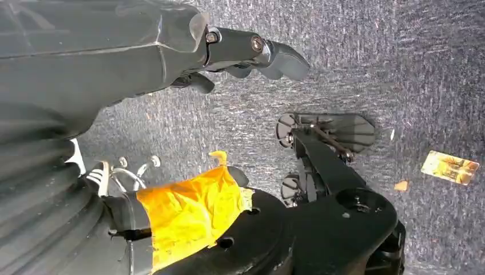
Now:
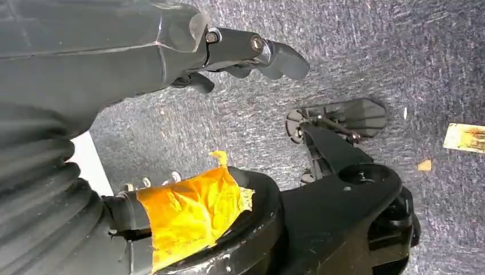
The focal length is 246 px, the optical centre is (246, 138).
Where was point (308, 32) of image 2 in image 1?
[313, 40]
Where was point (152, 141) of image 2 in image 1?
[135, 121]
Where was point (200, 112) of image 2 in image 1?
[190, 99]
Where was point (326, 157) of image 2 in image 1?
[320, 172]
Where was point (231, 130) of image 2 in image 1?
[220, 124]
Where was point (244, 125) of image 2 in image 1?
[234, 121]
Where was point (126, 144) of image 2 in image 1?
[106, 120]
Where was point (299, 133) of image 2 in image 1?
[290, 138]
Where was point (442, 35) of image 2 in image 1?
[440, 67]
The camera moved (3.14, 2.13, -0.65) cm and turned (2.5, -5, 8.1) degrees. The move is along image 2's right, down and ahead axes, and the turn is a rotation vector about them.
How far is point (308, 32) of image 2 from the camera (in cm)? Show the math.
Match in image 1: (313, 40)
Lens distortion: small
With the camera's turn undone = (313, 40) rotated by (-2.5, 5, -8.1) degrees = (321, 40)
Disparity in x = 321 - 308 = 13 px
Pixels from centre = 321 - 246 = 75 px
Depth = (focal length * move right - pixels from centre * move ahead) / disparity = (246 * 3.14 - 75 * (-0.65)) / 13 = (772.44 - (-48.75)) / 13 = 821.19 / 13 = 63.2 cm
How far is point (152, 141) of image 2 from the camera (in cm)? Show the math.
Match in image 1: (135, 121)
Lens distortion: small
With the camera's turn undone = (135, 121) rotated by (-2.5, 5, -8.1) degrees = (159, 146)
Disparity in x = 159 - 152 = 7 px, too small to triangulate
Depth: about 105.9 cm
